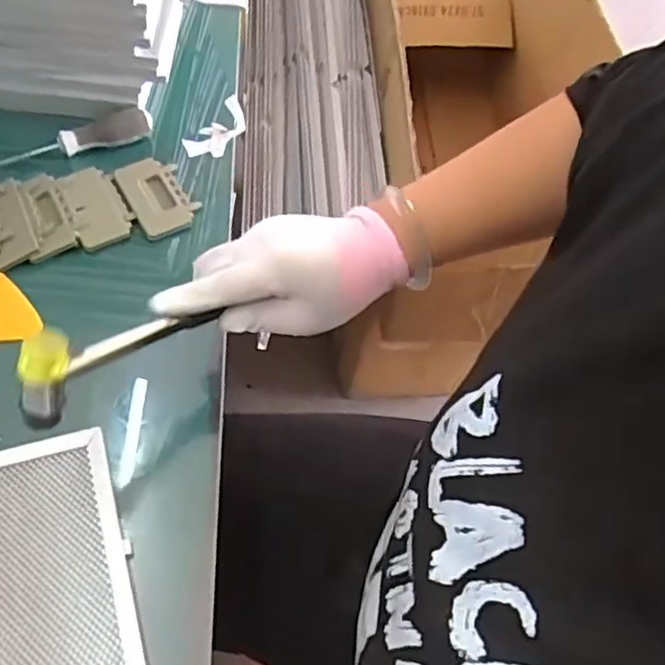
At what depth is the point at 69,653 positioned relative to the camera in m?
0.405

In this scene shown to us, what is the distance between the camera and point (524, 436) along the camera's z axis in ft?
0.935

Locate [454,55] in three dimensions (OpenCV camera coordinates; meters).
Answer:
(0.195, -0.451, 1.085)

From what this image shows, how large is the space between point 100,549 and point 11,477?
0.079m

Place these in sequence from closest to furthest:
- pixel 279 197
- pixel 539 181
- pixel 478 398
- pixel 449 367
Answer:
1. pixel 478 398
2. pixel 539 181
3. pixel 279 197
4. pixel 449 367

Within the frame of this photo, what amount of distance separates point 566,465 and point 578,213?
0.438ft

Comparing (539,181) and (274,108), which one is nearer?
(539,181)

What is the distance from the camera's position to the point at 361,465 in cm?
63.8

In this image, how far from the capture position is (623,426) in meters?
0.261

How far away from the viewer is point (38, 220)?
53.8 cm

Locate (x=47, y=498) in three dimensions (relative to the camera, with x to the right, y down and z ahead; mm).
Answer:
(-193, 112, 441)

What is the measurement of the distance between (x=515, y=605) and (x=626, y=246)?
146 mm

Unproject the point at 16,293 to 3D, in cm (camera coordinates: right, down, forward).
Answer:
(-25.7, -3.2, 51.7)

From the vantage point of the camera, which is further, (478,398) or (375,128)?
(375,128)

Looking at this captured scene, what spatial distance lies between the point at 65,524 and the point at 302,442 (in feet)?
0.888

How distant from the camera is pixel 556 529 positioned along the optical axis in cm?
26.9

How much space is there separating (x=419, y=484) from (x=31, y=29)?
0.500m

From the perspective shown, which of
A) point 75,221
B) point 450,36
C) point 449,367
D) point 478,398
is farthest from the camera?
point 449,367

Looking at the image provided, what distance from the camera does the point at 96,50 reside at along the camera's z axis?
1.832 feet

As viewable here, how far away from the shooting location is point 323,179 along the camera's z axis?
0.919 meters

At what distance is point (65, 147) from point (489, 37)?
2.568ft

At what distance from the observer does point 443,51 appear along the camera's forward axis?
3.528ft

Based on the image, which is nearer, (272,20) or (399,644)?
(399,644)
